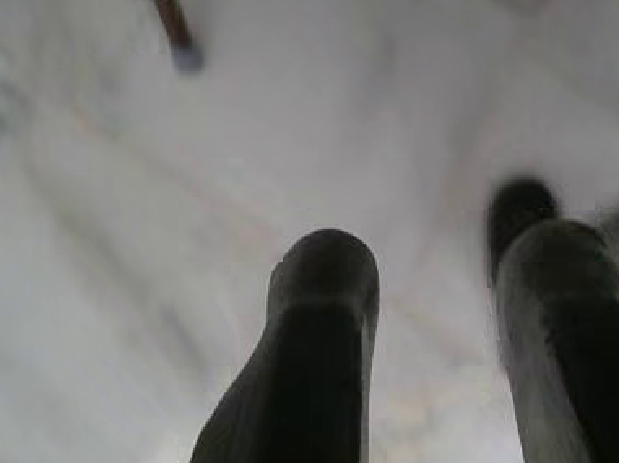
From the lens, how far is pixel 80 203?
0.68m

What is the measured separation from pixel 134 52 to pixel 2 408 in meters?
0.39

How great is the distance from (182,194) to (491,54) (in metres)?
0.31

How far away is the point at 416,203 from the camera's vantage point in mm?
603

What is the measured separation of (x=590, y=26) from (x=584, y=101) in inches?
2.47

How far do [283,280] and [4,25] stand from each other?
2.211 ft

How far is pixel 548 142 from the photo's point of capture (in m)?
0.57

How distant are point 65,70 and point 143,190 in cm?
13.2

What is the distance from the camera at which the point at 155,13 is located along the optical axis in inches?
24.89

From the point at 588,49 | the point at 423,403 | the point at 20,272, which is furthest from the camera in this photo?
the point at 20,272

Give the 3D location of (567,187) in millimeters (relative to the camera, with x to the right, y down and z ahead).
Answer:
(227, -38, 572)

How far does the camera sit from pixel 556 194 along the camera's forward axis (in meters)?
0.57

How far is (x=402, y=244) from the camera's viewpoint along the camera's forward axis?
24.09 inches

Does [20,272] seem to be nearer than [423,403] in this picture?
No

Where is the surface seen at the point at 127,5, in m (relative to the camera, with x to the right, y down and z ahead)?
(-0.162, -0.204, 0.638)

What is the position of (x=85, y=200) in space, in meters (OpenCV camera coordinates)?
(-0.210, -0.029, 0.675)

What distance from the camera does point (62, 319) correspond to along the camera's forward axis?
27.59 inches

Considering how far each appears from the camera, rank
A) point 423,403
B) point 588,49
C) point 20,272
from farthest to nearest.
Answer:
point 20,272
point 423,403
point 588,49

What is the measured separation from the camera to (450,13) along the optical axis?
1.890 feet

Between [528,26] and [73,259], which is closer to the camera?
[528,26]

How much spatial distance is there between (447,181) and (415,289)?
104 mm

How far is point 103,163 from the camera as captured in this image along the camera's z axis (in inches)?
26.19

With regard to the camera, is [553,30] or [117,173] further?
[117,173]
